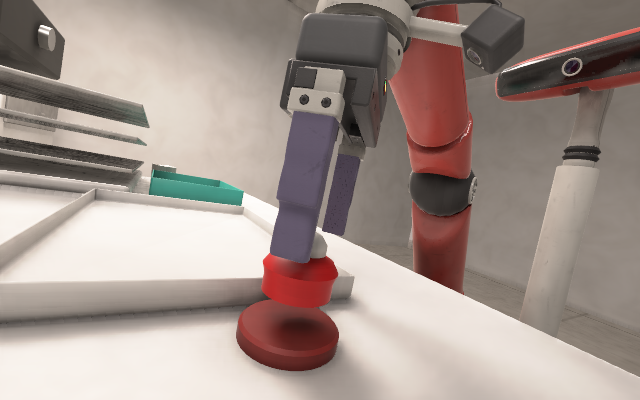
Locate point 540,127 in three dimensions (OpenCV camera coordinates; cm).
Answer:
(307.5, -101.1, 380.5)

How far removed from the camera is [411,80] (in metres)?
0.269

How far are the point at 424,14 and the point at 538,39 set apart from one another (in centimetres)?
436.2

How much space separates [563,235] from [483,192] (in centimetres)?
450.1

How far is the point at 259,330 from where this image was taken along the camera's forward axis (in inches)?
6.16

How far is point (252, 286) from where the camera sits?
20.0cm

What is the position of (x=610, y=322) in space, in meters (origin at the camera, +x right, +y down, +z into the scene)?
(3.178, 1.340, 2.985)

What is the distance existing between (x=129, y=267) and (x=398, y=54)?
0.258m

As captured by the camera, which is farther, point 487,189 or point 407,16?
point 487,189

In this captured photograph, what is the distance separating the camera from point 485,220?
4.258 m

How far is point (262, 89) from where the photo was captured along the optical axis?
136.53 inches

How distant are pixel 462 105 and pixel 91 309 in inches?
14.65

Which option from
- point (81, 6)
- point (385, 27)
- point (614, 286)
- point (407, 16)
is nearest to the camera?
point (385, 27)

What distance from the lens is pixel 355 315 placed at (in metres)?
0.221

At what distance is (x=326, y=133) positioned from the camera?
0.423 feet

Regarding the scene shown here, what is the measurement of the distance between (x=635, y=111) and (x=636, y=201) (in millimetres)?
1018

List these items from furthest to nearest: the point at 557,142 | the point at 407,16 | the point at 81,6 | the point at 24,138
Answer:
the point at 557,142
the point at 81,6
the point at 24,138
the point at 407,16

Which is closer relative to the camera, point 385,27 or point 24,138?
point 385,27

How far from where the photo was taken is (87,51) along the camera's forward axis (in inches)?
101.94

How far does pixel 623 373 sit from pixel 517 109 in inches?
195.30

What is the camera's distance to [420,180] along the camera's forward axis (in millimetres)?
426

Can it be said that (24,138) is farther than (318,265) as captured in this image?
Yes

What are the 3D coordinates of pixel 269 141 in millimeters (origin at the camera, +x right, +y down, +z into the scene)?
(-669, -775, 3615)
